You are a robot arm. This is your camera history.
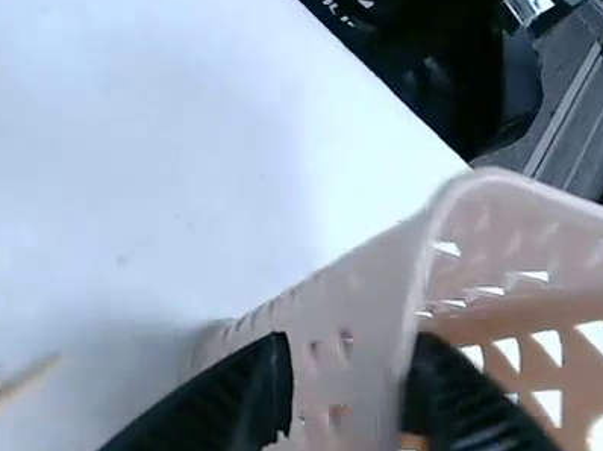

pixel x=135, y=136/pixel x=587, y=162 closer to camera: Pixel x=135, y=136.
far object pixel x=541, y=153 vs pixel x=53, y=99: Pixel x=541, y=153.
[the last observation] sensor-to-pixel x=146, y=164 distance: 11.2 in.
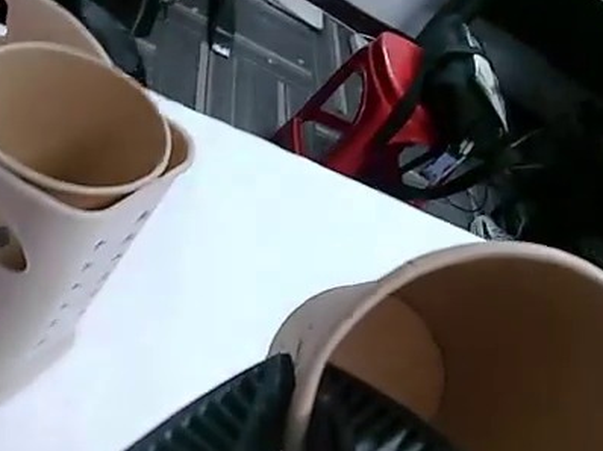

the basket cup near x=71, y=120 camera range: 11.7 in.
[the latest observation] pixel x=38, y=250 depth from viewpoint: 10.3 in.
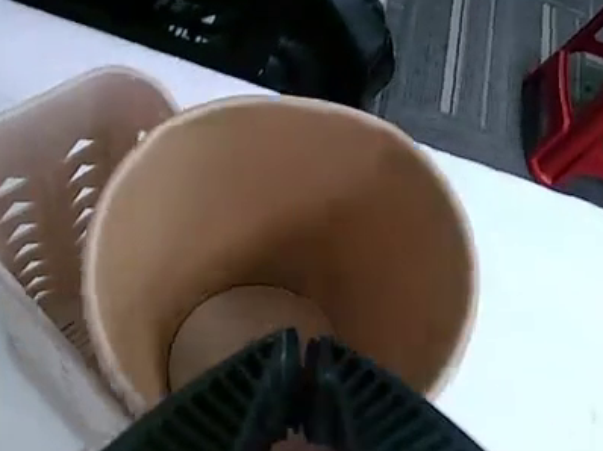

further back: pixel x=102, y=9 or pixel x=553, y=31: Pixel x=553, y=31.
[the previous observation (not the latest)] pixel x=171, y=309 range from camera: 16.3 in.
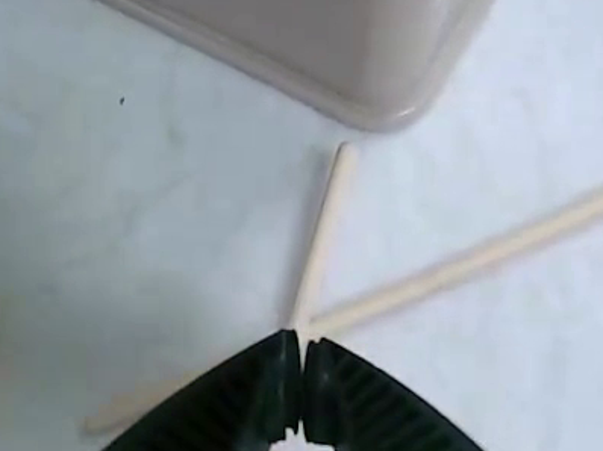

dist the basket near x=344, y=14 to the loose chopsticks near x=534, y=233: 3.1 in.
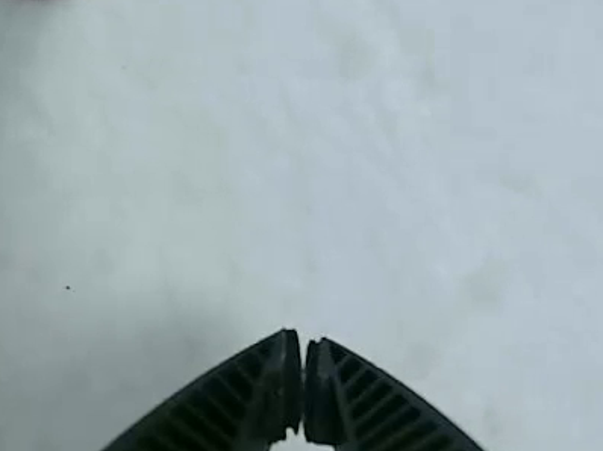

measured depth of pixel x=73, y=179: 6.9 in.
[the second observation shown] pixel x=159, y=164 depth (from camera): 11.0 in.
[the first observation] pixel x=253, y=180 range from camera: 12.0 in.
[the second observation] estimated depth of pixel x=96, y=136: 11.8 in.
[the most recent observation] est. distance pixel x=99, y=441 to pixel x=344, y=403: 3.2 in.
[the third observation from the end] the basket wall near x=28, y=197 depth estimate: 9.3 in.
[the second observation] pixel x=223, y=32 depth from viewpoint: 71.3 in.
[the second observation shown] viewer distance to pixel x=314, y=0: 86.7 in.
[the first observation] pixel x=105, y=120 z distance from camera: 11.1 in.
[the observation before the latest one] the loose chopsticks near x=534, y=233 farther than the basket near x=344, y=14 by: 1.0 in.
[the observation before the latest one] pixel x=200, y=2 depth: 7.7 in.
